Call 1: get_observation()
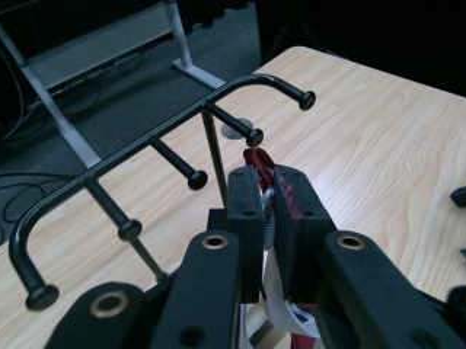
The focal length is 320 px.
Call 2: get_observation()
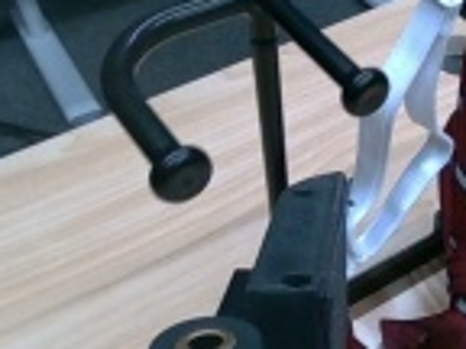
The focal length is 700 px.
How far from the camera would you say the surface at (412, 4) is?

~52.1 centimeters

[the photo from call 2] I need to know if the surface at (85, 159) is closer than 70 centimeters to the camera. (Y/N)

Y

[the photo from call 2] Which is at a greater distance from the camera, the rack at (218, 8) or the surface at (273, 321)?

the rack at (218, 8)

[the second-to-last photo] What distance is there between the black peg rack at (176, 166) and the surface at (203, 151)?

~28.2 centimeters

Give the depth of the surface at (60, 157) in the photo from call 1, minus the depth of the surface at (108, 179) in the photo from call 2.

106.5 centimeters

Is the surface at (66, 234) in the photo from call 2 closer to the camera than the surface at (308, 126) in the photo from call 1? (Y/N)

Y

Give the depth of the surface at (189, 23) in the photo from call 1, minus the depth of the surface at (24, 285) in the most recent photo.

176.5 centimeters

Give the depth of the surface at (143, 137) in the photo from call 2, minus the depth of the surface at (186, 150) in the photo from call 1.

-30.6 centimeters

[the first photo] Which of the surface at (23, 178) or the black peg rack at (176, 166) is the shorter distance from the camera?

the black peg rack at (176, 166)

